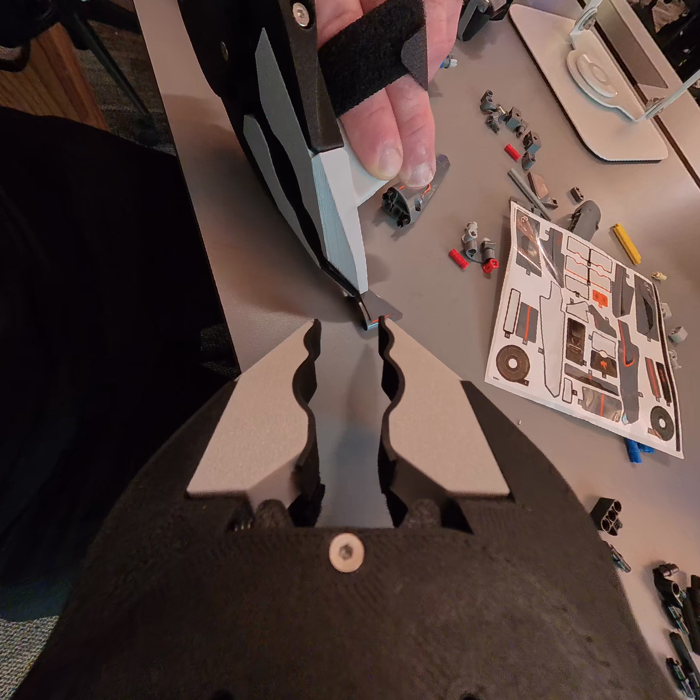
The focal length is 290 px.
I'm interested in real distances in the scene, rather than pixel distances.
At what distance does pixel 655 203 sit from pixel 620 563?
367mm

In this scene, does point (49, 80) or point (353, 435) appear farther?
point (49, 80)

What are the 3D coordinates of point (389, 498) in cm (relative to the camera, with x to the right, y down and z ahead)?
(1.9, 7.2, 14.3)

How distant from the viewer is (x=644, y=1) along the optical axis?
2.817 metres

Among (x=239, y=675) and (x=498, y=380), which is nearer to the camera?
(x=239, y=675)

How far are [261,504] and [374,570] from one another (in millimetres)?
25

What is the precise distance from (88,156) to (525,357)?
15.62 inches

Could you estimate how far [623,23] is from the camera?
46.4 centimetres

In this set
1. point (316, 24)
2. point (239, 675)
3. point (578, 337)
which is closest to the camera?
point (239, 675)

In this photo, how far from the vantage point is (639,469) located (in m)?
0.200

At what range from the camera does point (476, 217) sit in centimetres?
22.3

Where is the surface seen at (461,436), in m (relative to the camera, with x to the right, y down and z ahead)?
(0.028, 0.022, 0.075)

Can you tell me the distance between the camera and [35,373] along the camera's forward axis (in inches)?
6.31

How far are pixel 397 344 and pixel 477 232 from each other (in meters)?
0.144

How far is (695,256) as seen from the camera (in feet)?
1.031

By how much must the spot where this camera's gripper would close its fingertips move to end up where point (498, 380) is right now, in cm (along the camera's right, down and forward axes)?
(9.3, 3.4, 3.2)

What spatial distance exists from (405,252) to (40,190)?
0.282 metres

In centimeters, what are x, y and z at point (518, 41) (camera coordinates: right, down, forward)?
(18.9, -34.7, 33.0)

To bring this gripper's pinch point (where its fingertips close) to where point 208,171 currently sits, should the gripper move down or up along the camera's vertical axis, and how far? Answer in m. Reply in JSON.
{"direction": "up", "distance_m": 0.085}

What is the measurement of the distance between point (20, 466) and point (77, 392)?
49 mm

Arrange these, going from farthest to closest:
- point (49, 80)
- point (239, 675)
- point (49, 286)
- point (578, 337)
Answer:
1. point (49, 80)
2. point (578, 337)
3. point (49, 286)
4. point (239, 675)

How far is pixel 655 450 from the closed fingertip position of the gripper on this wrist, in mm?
241

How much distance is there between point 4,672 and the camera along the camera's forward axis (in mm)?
568

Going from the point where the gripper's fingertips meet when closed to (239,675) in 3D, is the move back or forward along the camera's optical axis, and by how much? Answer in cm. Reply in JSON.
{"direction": "back", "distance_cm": 11.5}

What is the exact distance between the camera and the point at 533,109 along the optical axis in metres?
0.297

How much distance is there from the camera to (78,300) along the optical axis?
0.676ft
